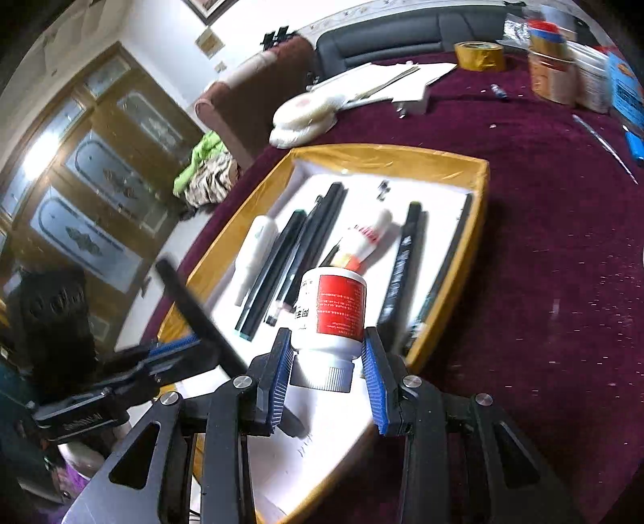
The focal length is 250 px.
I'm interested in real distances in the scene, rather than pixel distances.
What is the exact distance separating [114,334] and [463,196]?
11.237 feet

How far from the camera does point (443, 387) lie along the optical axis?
12.8cm

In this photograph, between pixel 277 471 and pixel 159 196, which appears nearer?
pixel 277 471

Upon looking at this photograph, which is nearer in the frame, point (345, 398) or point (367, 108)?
point (345, 398)

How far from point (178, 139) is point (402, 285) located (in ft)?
10.889

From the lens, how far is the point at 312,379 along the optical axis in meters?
0.101

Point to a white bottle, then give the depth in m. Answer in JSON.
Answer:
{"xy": [332, 310], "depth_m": 0.109}

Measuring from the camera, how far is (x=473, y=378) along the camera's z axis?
0.397ft

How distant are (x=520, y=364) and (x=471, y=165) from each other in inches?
5.72

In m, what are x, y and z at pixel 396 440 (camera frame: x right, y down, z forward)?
(0.045, 0.104, 0.123)

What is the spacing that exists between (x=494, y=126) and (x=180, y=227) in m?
2.940

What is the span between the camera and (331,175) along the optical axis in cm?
27.3

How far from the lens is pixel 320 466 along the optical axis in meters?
0.131

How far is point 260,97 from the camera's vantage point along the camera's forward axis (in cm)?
111.0

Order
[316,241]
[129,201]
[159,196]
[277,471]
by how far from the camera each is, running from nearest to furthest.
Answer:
[277,471] < [316,241] < [129,201] < [159,196]

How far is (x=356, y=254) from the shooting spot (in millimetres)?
185

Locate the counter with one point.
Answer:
[543,242]

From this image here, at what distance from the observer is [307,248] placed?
0.218 meters

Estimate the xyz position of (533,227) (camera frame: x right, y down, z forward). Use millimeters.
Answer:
(166, -36, 140)
